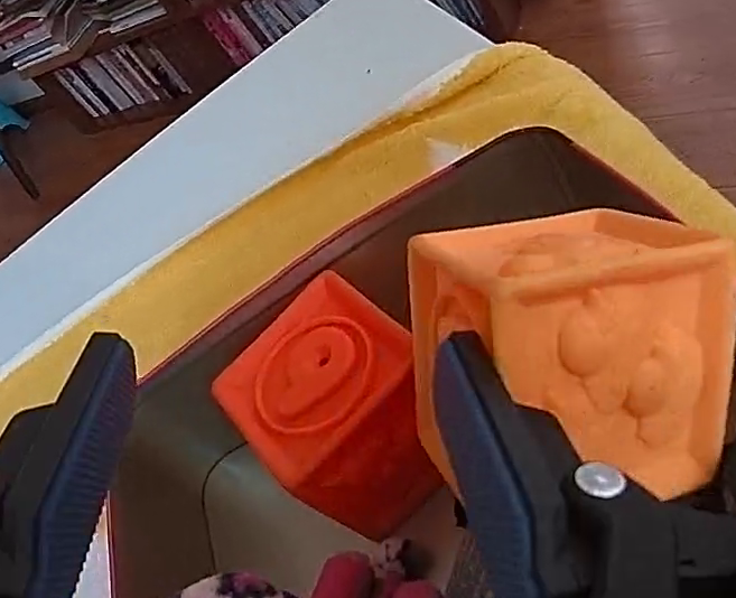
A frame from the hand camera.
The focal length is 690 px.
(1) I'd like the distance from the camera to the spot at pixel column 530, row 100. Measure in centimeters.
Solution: 28.6
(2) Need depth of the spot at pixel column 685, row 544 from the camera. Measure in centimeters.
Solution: 7.9
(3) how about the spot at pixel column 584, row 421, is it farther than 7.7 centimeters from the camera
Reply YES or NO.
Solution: YES
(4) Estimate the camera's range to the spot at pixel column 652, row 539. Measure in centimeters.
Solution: 7.4
